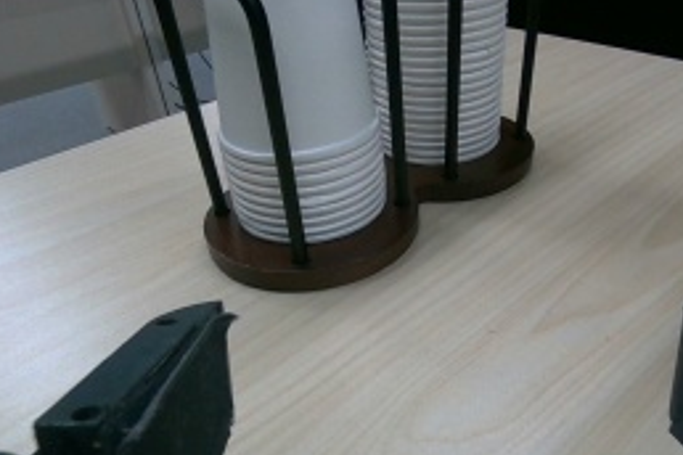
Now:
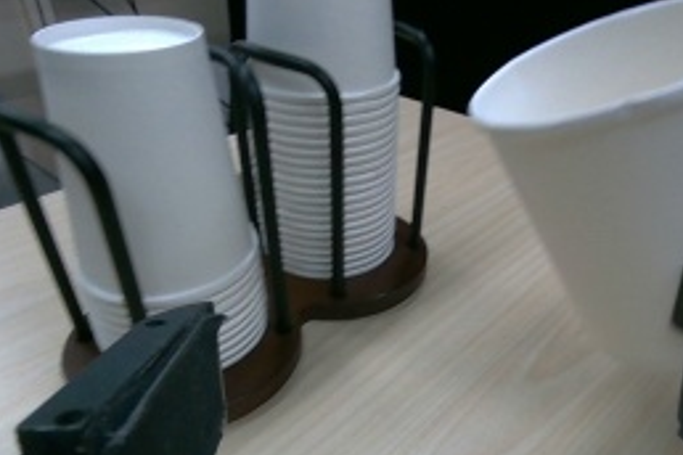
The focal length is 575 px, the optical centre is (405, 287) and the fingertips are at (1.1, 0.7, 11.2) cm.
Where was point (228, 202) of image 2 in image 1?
[359, 64]
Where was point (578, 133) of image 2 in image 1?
out of view
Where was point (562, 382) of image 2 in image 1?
[680, 248]
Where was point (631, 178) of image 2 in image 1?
out of view
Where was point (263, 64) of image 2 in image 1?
out of view
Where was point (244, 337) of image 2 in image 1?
[368, 205]
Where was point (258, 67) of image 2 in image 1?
out of view
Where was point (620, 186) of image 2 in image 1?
out of view
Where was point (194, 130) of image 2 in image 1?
out of view
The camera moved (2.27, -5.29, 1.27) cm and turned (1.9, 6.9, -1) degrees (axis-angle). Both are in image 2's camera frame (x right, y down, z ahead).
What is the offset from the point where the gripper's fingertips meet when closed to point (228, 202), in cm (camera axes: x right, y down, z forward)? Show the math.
Same point in image 1: (359, 64)
Lens distortion: small
Without the rotation = (359, 64) rotated by (-1.9, -6.9, 1) degrees = (293, 81)
Shift in y = 81 − 202 = -121 px
Pixels from centre = 81 − 287 = -206 px
Depth = (focal length × move down − pixels from centre × move ahead) ÷ shift = (575 × (-5.29) − (-206) × 1.27) ÷ (-121) = (-3041.75 − (-261.62)) ÷ (-121) = -2780.13 ÷ (-121) = 23.0 cm
Right of the camera = (x − centre x) × depth ÷ focal length = (228 − 405) × 23.0 ÷ 575 = -7.1 cm
Down from the camera = (y − centre y) × depth ÷ focal length = (202 − 287) × 23.0 ÷ 575 = -3.4 cm
From the fingertips = (right, down, depth) − fingertips = (-7.1, -3.4, 23.0) − (1.1, 0.7, 11.2) = (-8.2, -4.1, 11.8) cm
Between the fingers? no
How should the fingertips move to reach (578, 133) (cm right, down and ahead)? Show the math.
Same point in image 1: out of view, so can't triangulate
Estimated depth ≈ 13.1 cm
Right of the camera = (x − centre x) × depth ÷ focal length = (578 − 405) × 13.1 ÷ 575 = 3.9 cm
Down from the camera = (y − centre y) × depth ÷ focal length = (133 − 287) × 13.1 ÷ 575 = -3.5 cm
From the fingertips = (right, down, depth) − fingertips = (3.9, -3.5, 13.1) − (1.1, 0.7, 11.2) = (2.8, -4.2, 1.9) cm
Between the fingers? no
